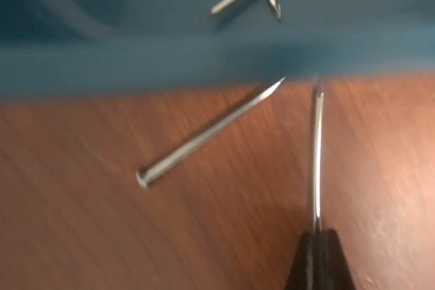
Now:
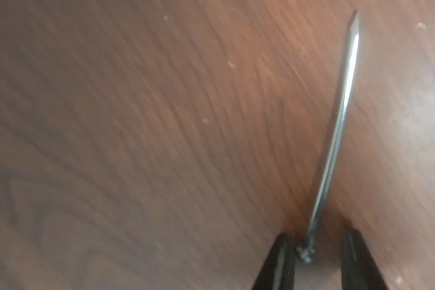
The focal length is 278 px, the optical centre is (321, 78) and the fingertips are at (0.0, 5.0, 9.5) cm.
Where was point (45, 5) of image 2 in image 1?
[45, 270]
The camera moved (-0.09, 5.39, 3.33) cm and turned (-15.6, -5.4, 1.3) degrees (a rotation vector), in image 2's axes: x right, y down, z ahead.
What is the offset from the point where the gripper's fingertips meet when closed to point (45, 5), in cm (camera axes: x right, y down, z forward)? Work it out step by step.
Match in image 1: (45, 270)
Lens distortion: small, but non-square pixels can throw off triangulation
Depth by eye ≈ 8.1 cm
Right of the camera = (x - centre x) · depth / focal length = (45 - 321) · 8.1 / 278 = -8.0 cm
Down from the camera = (y - centre y) · depth / focal length = (5 - 78) · 8.1 / 278 = -2.1 cm
From the fingertips = (right, down, depth) - fingertips = (-8.0, -2.1, 8.1) - (0.0, 5.0, 9.5) = (-8.0, -7.1, -1.4) cm
If I closed now, would that point be between the fingertips? no
